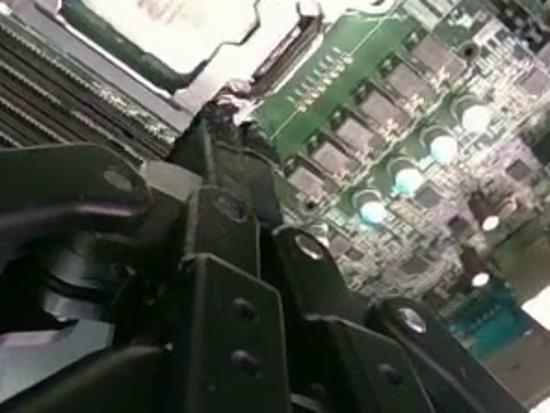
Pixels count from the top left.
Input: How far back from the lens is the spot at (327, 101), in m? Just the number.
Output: 0.221
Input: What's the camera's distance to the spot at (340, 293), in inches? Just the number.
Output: 4.6
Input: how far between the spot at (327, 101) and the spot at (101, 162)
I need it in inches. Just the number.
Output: 4.8
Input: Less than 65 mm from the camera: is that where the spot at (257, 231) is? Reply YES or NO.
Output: NO
